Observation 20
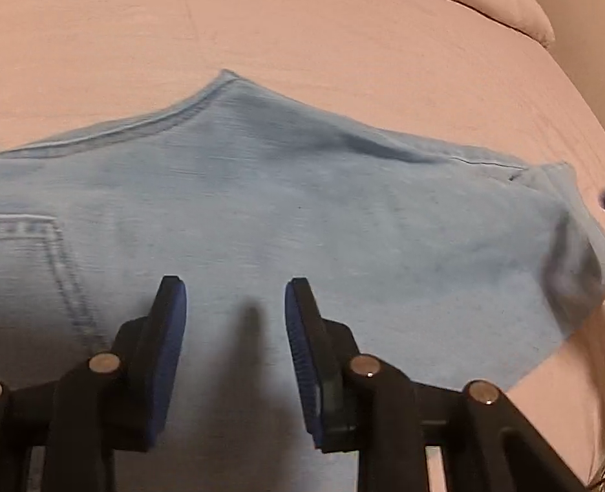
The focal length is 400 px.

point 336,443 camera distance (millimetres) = 75
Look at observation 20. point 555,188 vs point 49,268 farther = point 555,188
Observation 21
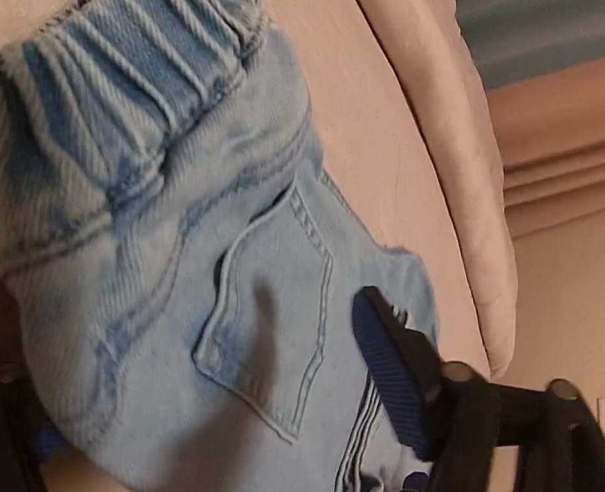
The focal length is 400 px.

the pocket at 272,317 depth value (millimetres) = 155
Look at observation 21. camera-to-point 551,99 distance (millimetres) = 1147
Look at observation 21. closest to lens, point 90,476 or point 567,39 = point 90,476
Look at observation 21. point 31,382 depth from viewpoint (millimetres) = 67
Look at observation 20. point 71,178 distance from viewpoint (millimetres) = 143
